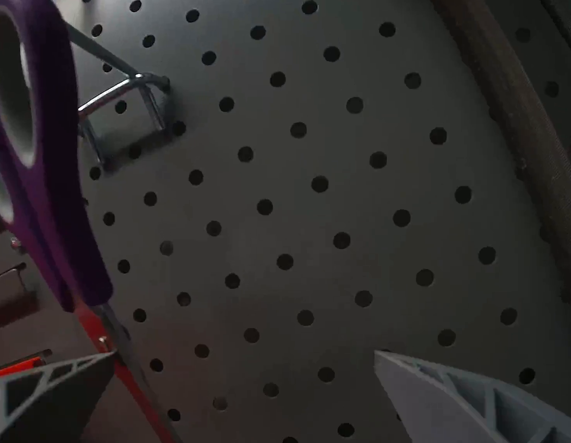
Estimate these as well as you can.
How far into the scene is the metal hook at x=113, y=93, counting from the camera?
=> Around 16.6 centimetres.
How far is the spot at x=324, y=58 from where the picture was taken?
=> Close to 16.7 centimetres.
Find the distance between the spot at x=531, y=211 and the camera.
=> The camera is 14.7 centimetres from the spot at x=531, y=211.
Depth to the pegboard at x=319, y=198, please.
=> The depth is 16.2 centimetres.
